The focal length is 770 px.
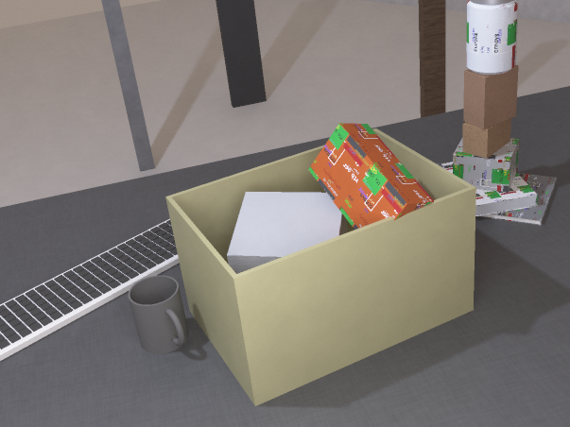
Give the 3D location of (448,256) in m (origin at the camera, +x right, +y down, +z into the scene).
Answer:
(0.240, 0.063, 1.127)

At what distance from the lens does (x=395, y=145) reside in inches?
48.96

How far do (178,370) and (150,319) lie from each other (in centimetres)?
8.7

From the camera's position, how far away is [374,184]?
1.066 meters

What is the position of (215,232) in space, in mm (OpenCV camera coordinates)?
(-111, 31, 1230)

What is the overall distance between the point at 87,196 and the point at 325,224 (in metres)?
0.752

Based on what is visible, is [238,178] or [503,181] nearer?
[238,178]

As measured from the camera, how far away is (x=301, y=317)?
3.424 ft

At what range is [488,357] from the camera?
3.644 feet

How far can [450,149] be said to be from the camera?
1.681 m

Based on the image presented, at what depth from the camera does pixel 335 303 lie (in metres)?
1.062

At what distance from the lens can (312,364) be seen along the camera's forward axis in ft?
3.581

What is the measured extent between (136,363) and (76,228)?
0.472m

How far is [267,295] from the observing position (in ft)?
3.278

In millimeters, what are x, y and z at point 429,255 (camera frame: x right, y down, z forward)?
(208, 61, 1108)

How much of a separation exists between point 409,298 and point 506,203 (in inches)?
15.46

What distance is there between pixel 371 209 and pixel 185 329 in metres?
0.361

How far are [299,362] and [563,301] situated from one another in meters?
0.438

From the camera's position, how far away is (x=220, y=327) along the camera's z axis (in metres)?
1.112

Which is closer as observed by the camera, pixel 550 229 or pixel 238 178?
pixel 238 178
